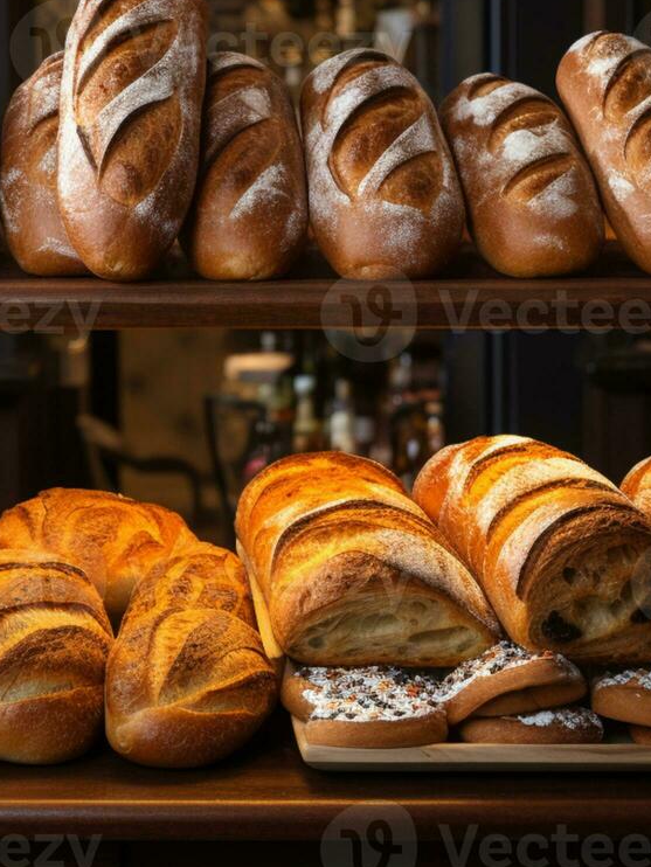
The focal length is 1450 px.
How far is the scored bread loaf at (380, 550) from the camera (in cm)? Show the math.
Edges: (255, 615), (495, 615)
Physical span ≈ 21.4 cm
Span in pixels = 495 - 255 = 240 px
Depth = focal length * physical span / span in pixels = 1450 * 21.4 / 240 = 129.3 cm
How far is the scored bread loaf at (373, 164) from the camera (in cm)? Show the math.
Edges: (380, 50), (380, 279)
Physical span ≈ 20.3 cm
Span in pixels = 279 - 50 = 229 px
Depth = focal length * physical span / span in pixels = 1450 * 20.3 / 229 = 128.5 cm
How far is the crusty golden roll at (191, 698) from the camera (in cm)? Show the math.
Edges: (104, 688), (277, 688)
Physical span ≈ 14.7 cm
Span in pixels = 277 - 104 = 173 px
Depth = focal length * physical span / span in pixels = 1450 * 14.7 / 173 = 123.2 cm
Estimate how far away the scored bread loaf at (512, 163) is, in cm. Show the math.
Edges: (491, 73), (546, 277)
Physical span ≈ 18.7 cm
Span in pixels = sqrt((546 - 491)^2 + (277 - 73)^2) = 211 px
Depth = focal length * physical span / span in pixels = 1450 * 18.7 / 211 = 128.5 cm
